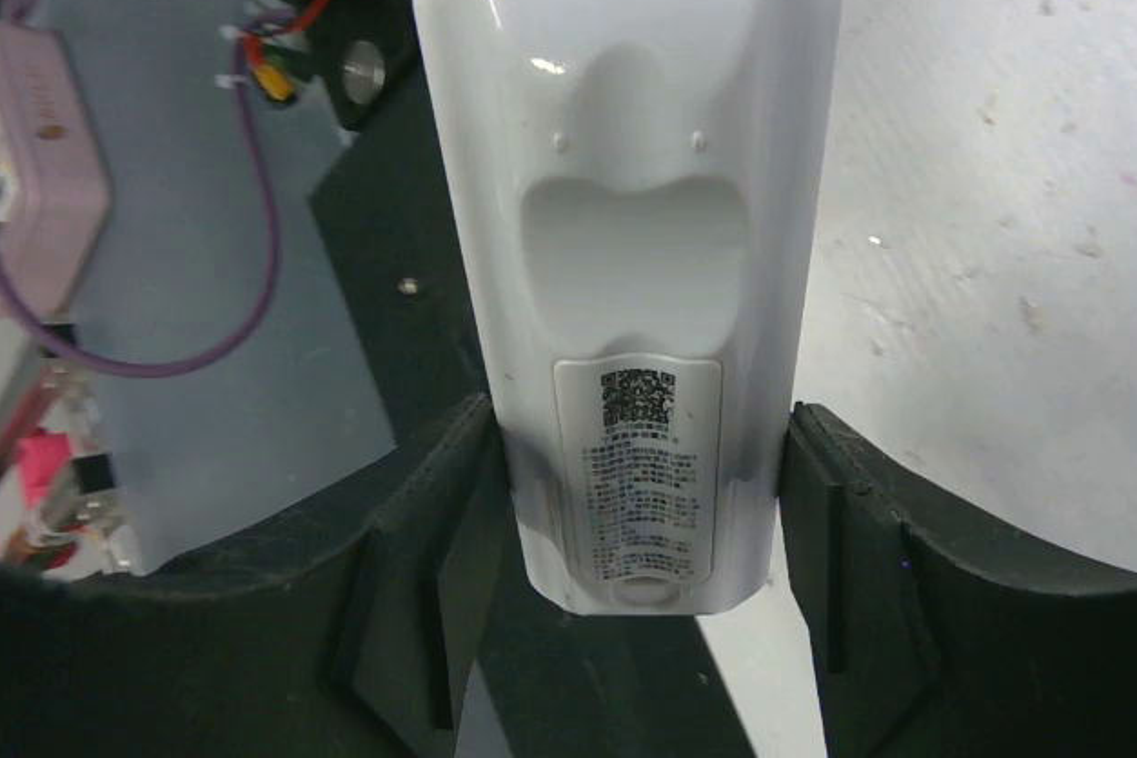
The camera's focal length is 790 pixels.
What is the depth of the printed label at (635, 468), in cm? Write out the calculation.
Real size ≈ 2.3 cm
Edge pixels: (567, 468), (716, 468)
Apparent size = 716 − 567 = 149 px
Distance = focal length × real size / apparent size = 790 × 2.3 / 149 = 12.2 cm
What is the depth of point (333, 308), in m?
0.424
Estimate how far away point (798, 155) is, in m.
0.096
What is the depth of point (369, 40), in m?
0.378
